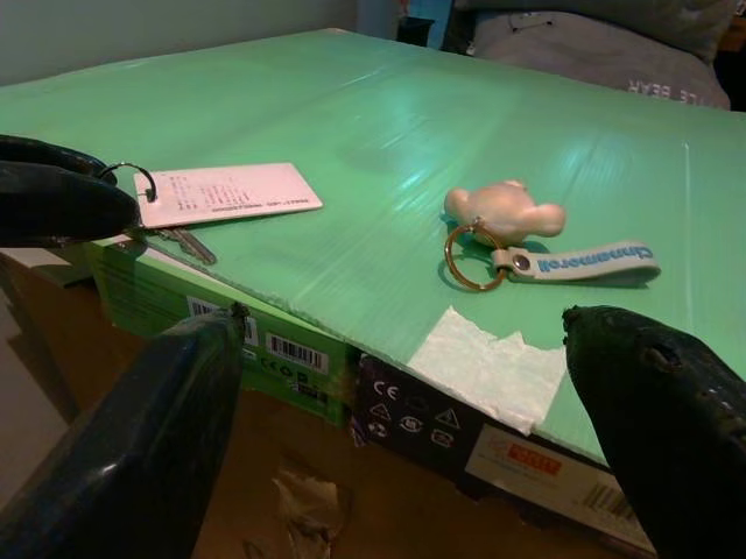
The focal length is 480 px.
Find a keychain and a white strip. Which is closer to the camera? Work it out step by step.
Keychain: at (498, 212), depth: about 20.9 cm
White strip: at (506, 377), depth: about 16.6 cm
Depths: 16.6 < 20.9
Answer: white strip
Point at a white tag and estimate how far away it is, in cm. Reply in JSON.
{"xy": [218, 192], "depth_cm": 24.0}
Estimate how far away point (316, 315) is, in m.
0.182
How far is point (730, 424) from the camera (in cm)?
6.1
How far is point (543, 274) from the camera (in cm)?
20.8
